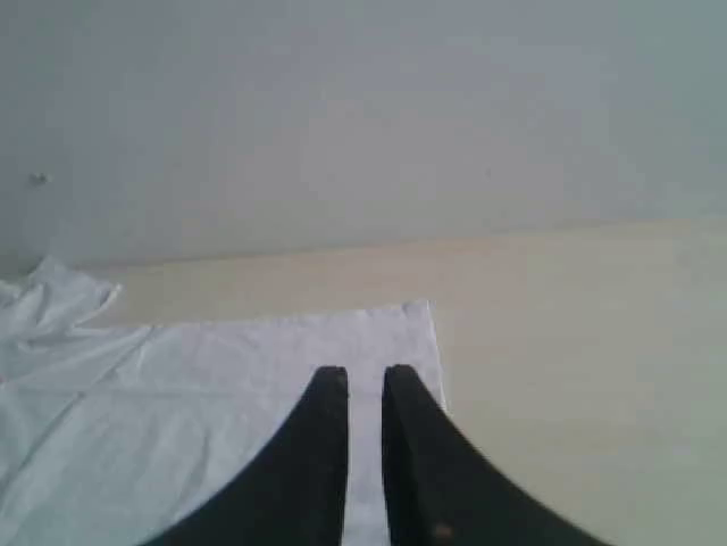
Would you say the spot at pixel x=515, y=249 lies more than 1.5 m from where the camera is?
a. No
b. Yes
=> a
